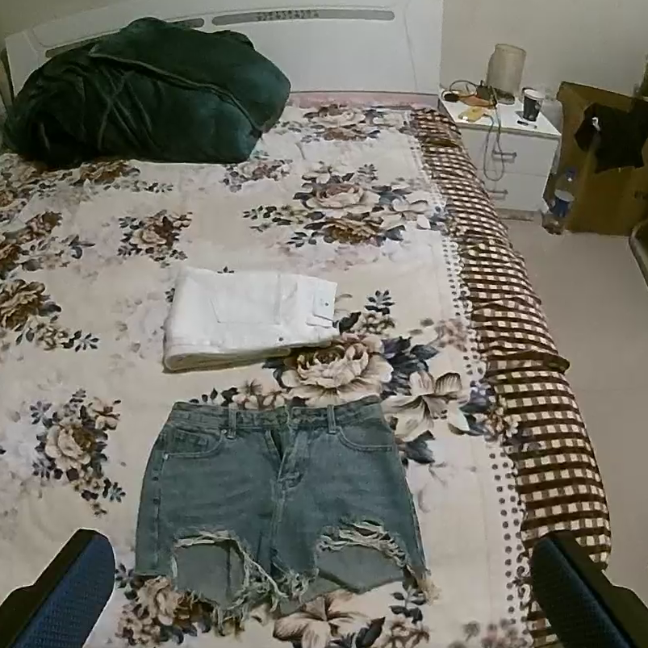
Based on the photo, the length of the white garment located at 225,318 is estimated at fourteen inches.
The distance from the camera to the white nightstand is seventy-five inches.
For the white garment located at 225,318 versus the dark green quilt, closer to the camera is the white garment.
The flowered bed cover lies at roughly thirty-nine inches from the camera.
